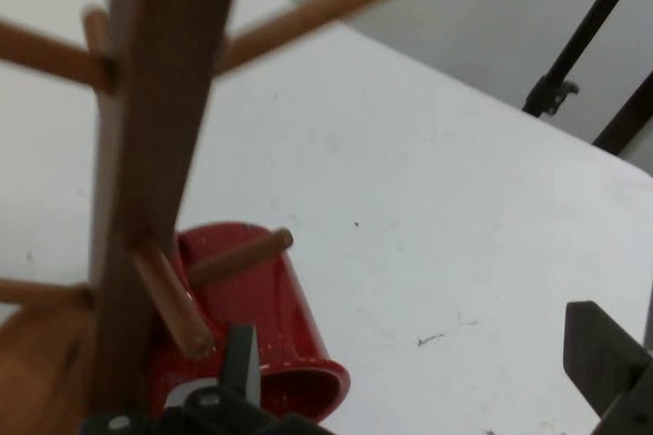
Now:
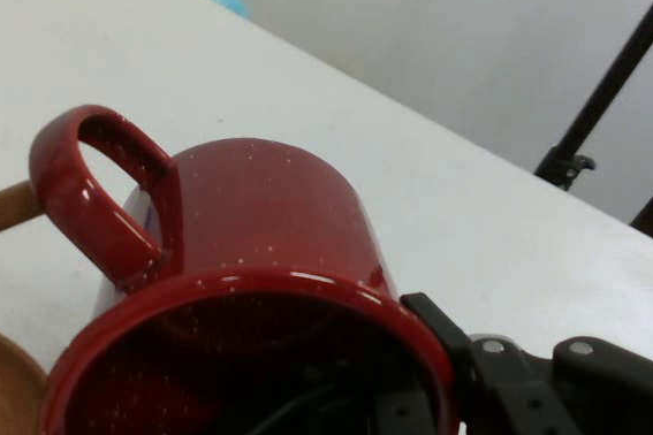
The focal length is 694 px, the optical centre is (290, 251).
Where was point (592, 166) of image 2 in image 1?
[576, 90]
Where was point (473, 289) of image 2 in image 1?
[490, 221]
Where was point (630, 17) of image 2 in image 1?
out of view
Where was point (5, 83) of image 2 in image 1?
hidden
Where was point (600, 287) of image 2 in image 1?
[586, 209]
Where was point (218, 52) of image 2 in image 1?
hidden
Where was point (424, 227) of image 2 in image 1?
[448, 172]
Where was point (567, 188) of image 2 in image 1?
[554, 111]
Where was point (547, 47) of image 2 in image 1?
out of view
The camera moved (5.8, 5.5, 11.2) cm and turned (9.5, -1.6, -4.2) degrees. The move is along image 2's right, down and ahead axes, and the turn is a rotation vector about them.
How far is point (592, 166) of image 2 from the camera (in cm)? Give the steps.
Match in image 1: (576, 90)
Lens distortion: small
With the camera's turn undone = (576, 90) rotated by (-9.5, 1.6, 4.2) degrees = (599, 228)
Parallax in y = 228 - 166 = 62 px
Pixels from centre = 228 - 251 = -23 px
Depth = (focal length × move down - pixels from centre × move ahead) / parallax = (694 × 5.5 - (-23) × 11.2) / 62 = (3817 - (-257.6)) / 62 = 4074.6 / 62 = 65.7 cm
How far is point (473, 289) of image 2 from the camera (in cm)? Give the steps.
Match in image 1: (490, 221)
Lens distortion: small
With the camera's turn undone = (490, 221) rotated by (-9.5, 1.6, 4.2) degrees = (510, 352)
Parallax in y = 352 - 289 = 63 px
Pixels from centre = 352 - 251 = 101 px
Depth = (focal length × move down - pixels from centre × move ahead) / parallax = (694 × 5.5 - 101 × 11.2) / 63 = (3817 - 1131.2) / 63 = 2685.8 / 63 = 42.6 cm
